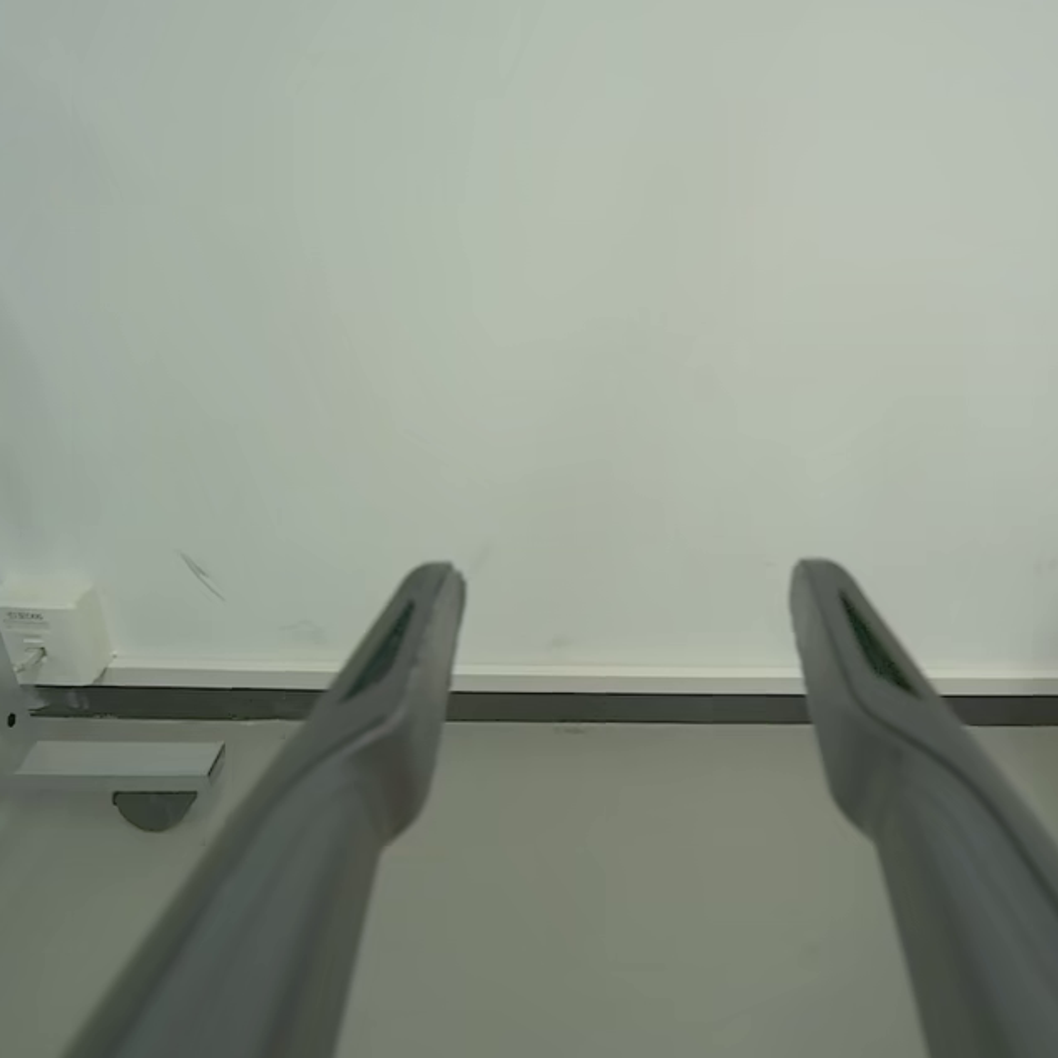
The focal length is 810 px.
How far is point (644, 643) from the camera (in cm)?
80.2
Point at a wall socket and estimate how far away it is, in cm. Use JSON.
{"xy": [45, 608], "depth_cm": 70.8}
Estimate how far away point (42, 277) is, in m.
0.63
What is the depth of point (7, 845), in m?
0.67
